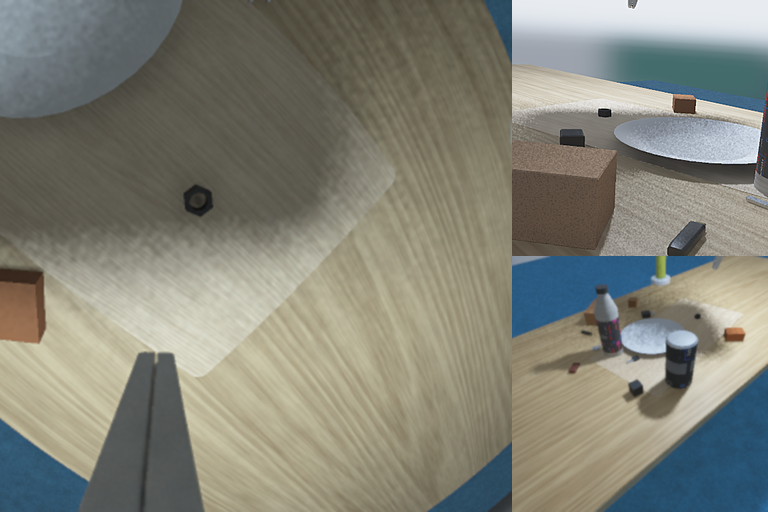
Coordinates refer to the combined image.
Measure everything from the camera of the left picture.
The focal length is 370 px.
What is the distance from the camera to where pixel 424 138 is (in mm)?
304

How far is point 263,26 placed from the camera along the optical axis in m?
0.236

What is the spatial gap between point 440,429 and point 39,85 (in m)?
0.623

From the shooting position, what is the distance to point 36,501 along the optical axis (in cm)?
115.9

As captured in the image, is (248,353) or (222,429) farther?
(222,429)

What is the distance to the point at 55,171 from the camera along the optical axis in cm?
23.0

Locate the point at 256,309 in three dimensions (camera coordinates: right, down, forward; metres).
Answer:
(0.001, 0.044, 0.311)

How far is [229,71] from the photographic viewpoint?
0.792 feet

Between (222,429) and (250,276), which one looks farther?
(222,429)

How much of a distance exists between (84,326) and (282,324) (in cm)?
16.7

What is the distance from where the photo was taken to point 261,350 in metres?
0.327

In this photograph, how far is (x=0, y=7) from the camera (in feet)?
0.570

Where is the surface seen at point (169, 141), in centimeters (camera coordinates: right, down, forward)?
(-5.8, -8.0, 24.7)

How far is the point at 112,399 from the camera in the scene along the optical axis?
12.01 inches

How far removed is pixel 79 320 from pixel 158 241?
9.3 cm

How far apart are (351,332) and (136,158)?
249 mm

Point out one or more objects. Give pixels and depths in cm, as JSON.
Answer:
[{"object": "nut", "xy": [204, 207], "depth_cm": 26.3}, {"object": "block", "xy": [19, 304], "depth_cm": 22.9}]
